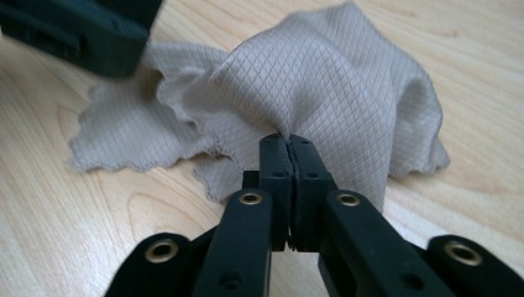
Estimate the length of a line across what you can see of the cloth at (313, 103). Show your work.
True span ≈ 18.4 cm
Opposite edges: (92, 90), (440, 111)
Apparent span = √((440 − 92)² + (111 − 90)²) = 349 px
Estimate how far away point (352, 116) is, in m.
0.094
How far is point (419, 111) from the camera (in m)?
0.126
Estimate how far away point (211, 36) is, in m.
0.186
